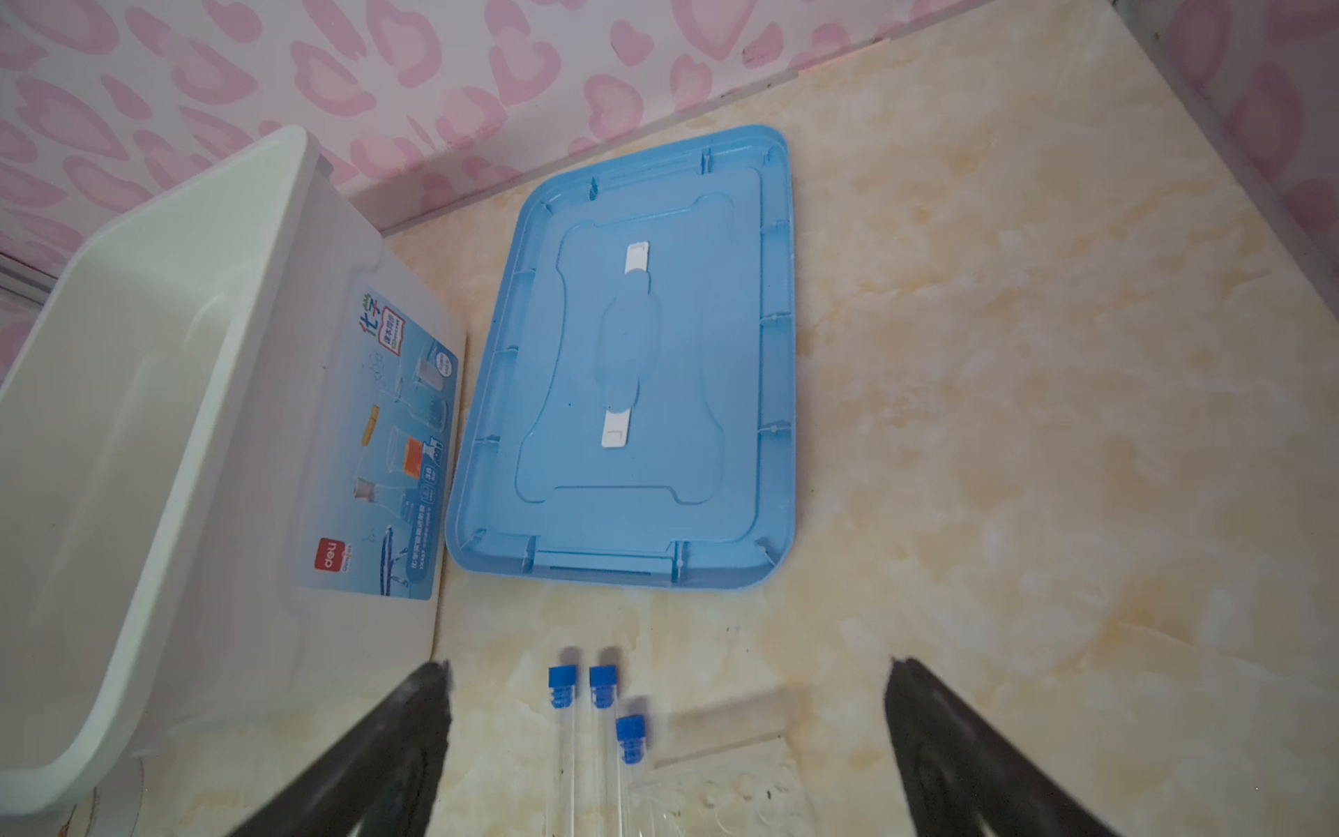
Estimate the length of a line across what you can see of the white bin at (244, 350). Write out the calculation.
True size ≈ 30.7 cm
Opposite edges: (232, 158), (232, 718)
Size in the image = 718 - 158 = 560 px
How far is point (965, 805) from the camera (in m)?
0.071
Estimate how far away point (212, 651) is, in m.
0.196
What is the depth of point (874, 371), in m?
0.288
